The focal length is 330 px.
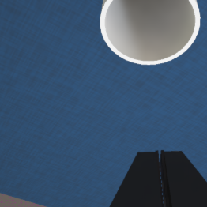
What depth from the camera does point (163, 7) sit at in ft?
0.931

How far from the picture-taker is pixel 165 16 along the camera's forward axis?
27.2 cm

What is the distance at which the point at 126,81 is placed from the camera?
40.3 centimetres

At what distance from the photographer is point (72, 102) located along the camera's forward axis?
43.6 cm
